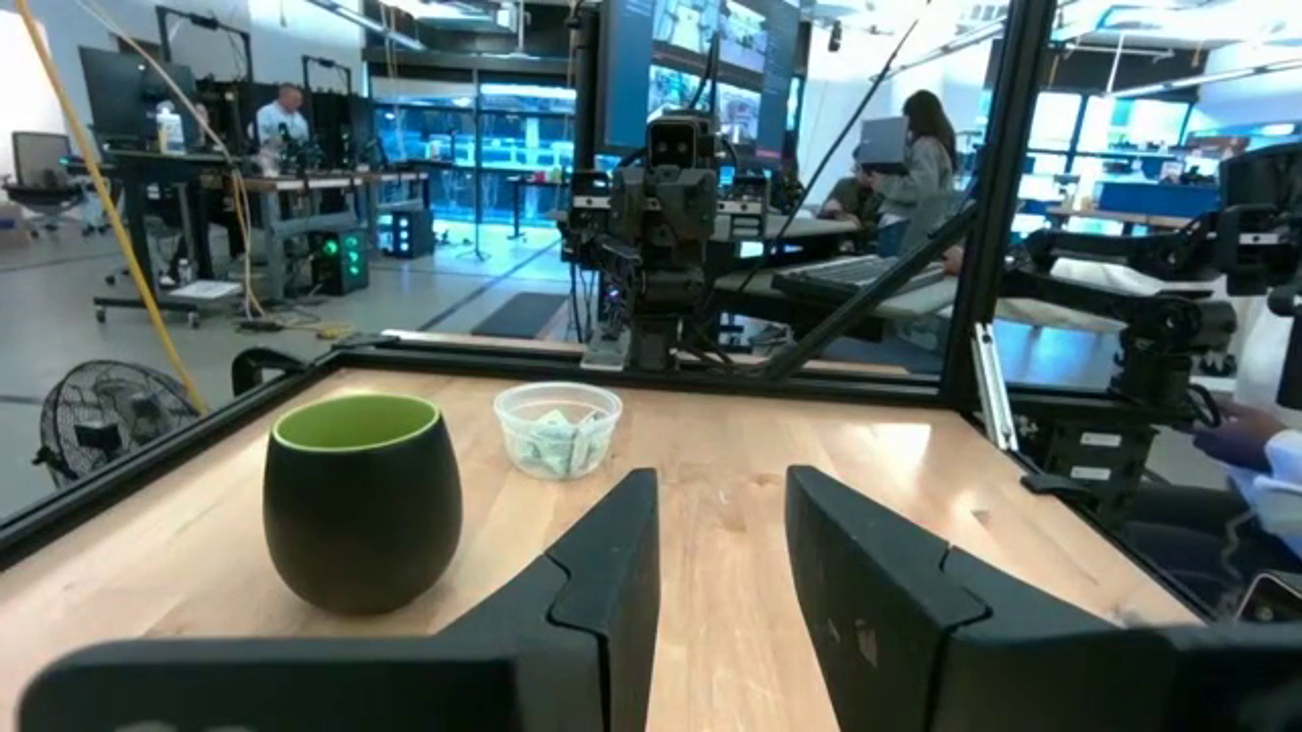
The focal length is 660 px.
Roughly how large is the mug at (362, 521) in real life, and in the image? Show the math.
Actual size ≈ 12.6 cm
Edge pixels: (362, 393), (362, 615)
Size in pixels = 615 − 393 = 222 px
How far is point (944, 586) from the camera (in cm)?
6.5
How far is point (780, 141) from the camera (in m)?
1.724
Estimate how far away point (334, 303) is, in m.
4.781
